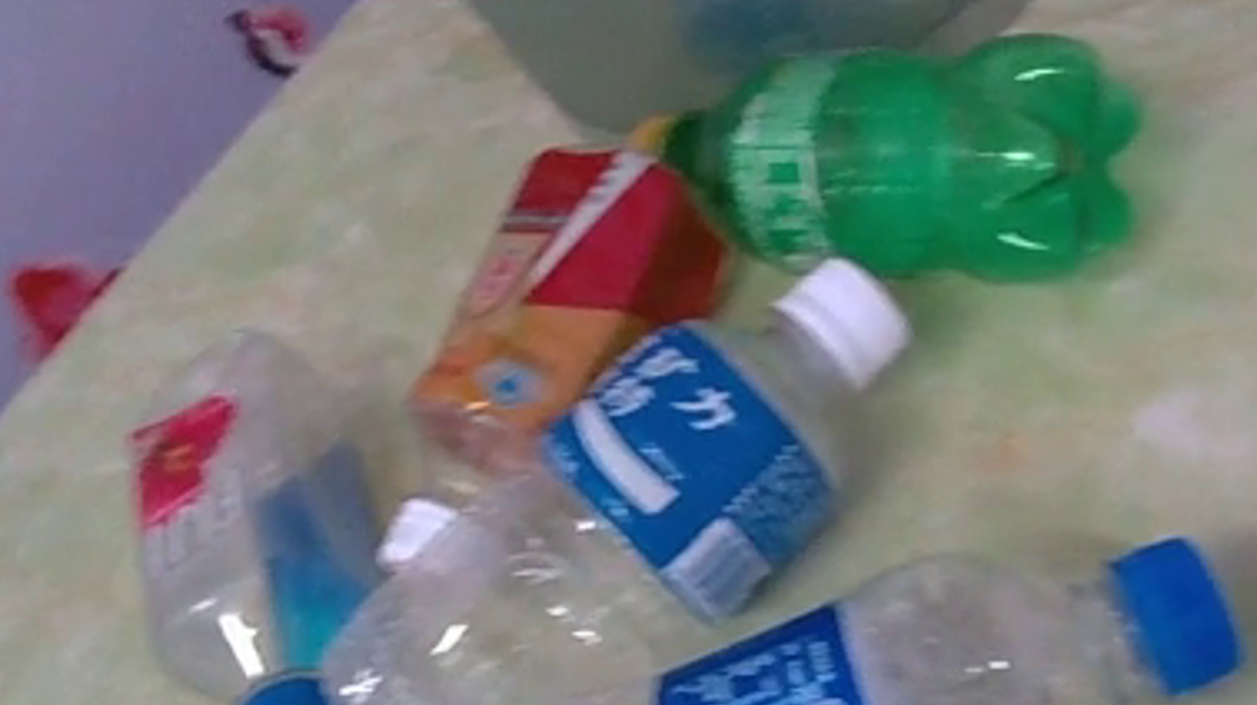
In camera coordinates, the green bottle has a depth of 12.9 in.
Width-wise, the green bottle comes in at 2.3 in.
